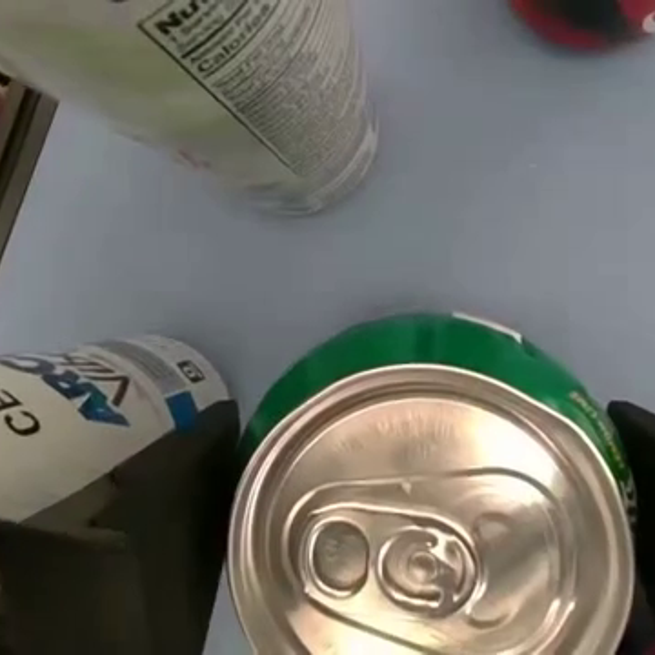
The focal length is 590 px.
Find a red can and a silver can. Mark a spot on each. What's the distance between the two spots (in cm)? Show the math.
Red can: at (577, 30), depth ≈ 17.1 cm
Silver can: at (432, 539), depth ≈ 8.0 cm
Difference in the image plane ≈ 12.7 cm
Depth difference = 17.1 - 8.0 = 9.1 cm
Total distance = sqrt(difference in the image plane^2 + depth difference^2) = sqrt(12.7^2 + 9.1^2) = 15.6 cm
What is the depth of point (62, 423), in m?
0.114
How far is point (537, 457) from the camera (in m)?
0.080
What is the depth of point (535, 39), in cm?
18.4
